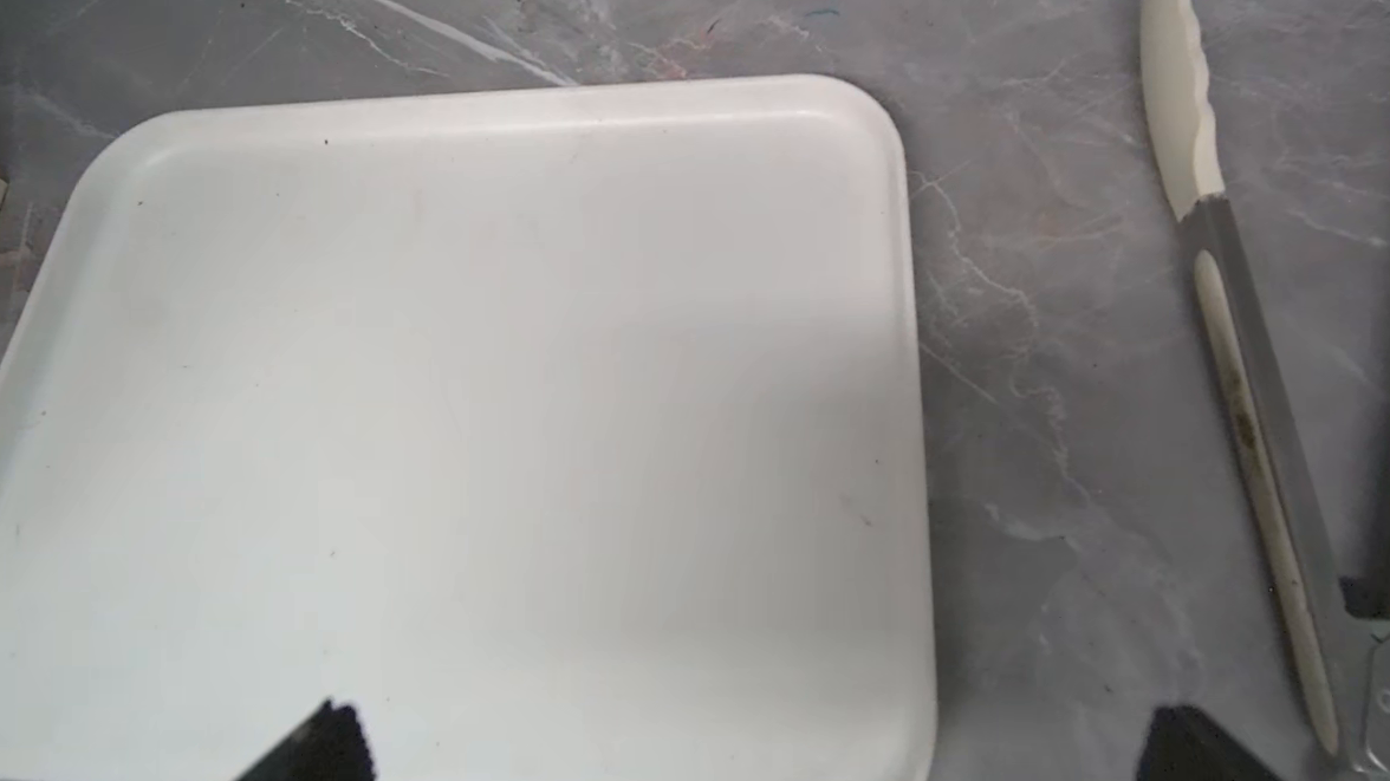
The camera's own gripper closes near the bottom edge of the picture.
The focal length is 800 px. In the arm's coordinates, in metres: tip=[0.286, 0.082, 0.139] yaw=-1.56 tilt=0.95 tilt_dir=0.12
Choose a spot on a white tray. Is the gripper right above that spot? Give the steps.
White tray: at (448, 428)
Where the gripper would land: (815, 737)
Gap right in the picture ≈ -0.112 m
Gap up in the picture ≈ 0.081 m
Picture right, in the arm's axes = (cos(yaw), sin(yaw)) = (cos(-1.56), sin(-1.56)) = (0.011, -1.000)
Picture up, in the arm's axes = (-sin(yaw), cos(yaw)) = (1.000, 0.011)
Move = gap right × picture right + gap up × picture up = -0.112 × (0.011, -1.000) + 0.081 × (1.000, 0.011) = (0.080, 0.113) m
Goal = tip + move = (0.286, 0.082) + (0.080, 0.113) = (0.366, 0.195) m
Length of the move = √(0.080² + 0.113²) = 0.138 m
Lined up (within 0.02 m)? 0.138 ≥ 0.02, so no
